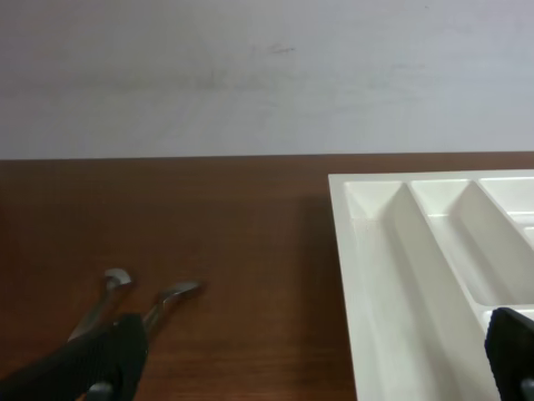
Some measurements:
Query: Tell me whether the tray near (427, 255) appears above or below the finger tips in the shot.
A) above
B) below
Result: A
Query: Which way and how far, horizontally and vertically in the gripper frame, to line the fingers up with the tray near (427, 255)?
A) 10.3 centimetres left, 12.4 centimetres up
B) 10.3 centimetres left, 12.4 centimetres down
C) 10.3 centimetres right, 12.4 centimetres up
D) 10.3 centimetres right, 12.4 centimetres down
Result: D
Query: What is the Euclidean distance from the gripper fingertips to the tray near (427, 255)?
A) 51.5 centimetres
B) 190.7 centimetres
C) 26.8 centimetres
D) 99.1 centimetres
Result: C
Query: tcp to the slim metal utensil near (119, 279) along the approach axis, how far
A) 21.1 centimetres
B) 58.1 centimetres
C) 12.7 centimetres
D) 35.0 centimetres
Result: A
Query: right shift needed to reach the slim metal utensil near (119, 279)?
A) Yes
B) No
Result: B
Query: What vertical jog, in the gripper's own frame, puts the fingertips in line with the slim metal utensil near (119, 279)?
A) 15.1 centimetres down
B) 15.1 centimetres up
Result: A
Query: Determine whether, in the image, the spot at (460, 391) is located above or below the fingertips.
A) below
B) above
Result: A
